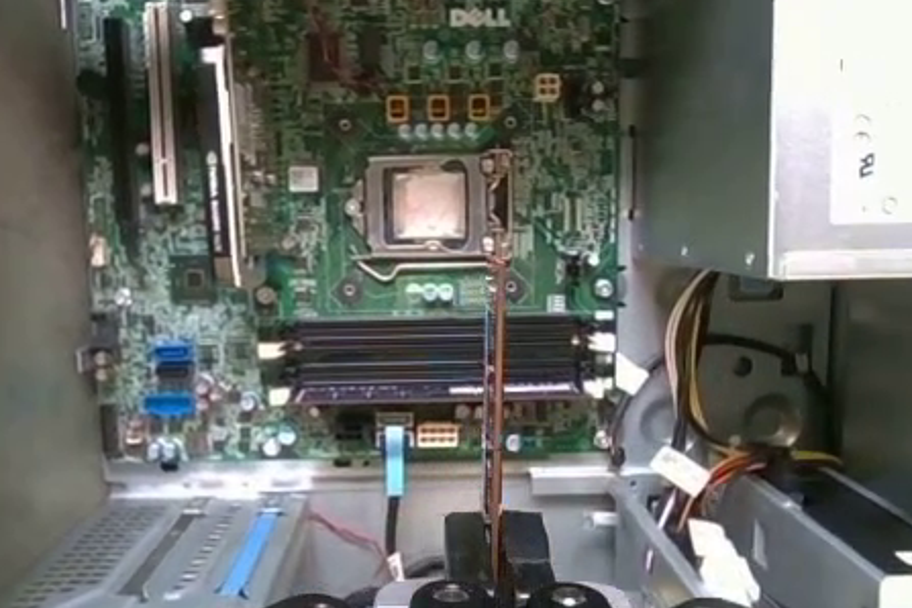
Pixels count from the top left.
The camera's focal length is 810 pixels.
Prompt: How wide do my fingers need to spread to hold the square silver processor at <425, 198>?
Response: 5.6 centimeters.

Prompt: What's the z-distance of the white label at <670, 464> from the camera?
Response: 36.4 centimeters.

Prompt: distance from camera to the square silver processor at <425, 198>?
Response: 36.6 centimeters.

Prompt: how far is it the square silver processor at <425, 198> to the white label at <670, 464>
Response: 16.3 centimeters.

